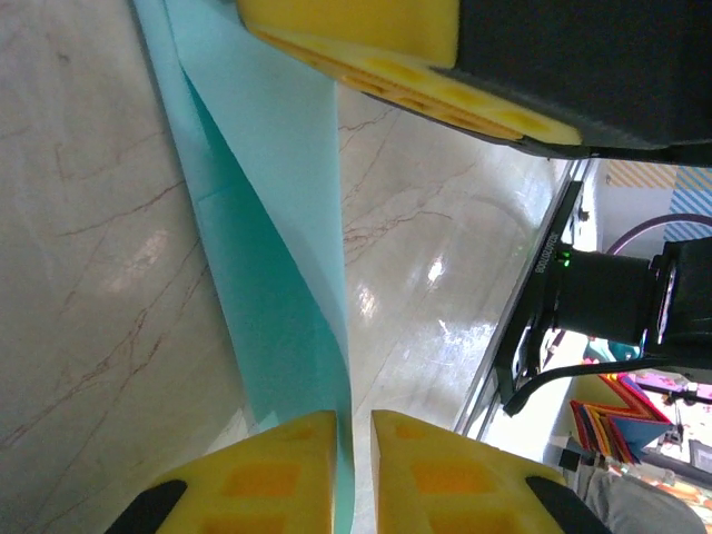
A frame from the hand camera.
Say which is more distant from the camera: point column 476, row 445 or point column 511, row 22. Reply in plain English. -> Ranking point column 476, row 445 and point column 511, row 22 by depth, the farther comes out as point column 476, row 445.
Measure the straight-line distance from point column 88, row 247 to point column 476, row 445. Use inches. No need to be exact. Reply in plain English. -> The 3D distance between point column 88, row 247 and point column 476, row 445 comes to 3 in.
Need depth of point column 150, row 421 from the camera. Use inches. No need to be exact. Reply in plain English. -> The range from the camera to point column 150, row 421 is 3 in.
